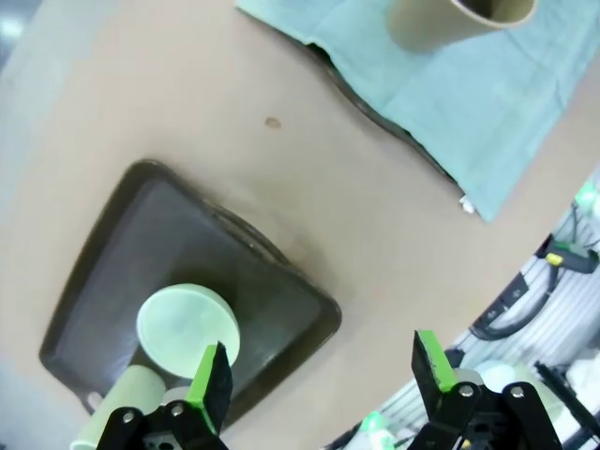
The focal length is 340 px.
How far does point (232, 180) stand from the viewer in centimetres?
34.9

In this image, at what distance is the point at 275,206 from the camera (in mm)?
359

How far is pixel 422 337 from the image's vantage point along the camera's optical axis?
0.397 feet

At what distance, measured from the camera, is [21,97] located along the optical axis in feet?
1.003

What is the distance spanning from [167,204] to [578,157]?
1.734ft

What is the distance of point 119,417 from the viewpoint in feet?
0.271

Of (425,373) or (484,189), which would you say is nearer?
(425,373)

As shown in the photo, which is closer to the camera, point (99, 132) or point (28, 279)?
point (99, 132)

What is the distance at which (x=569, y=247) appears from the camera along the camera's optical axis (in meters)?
0.498

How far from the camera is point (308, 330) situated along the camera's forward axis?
0.395 m

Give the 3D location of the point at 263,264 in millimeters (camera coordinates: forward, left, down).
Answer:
(372, 40, 37)

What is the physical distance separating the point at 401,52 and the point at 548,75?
0.188 metres

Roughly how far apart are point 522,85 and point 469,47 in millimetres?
78

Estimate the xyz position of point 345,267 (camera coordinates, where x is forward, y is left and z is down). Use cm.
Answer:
(38.0, -5.0, 4.1)

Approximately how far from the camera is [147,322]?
0.339 metres

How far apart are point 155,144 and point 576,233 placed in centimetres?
74.7

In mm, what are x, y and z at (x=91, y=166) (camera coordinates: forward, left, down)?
(338, 242, -74)

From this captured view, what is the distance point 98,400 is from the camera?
424 mm

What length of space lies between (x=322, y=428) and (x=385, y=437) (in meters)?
0.259

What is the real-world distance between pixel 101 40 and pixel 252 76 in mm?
187

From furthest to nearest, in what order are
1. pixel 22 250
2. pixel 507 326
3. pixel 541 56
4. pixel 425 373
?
pixel 507 326
pixel 22 250
pixel 541 56
pixel 425 373

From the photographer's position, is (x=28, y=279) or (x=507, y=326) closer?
(x=28, y=279)

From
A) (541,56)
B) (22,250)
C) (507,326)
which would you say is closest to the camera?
(541,56)
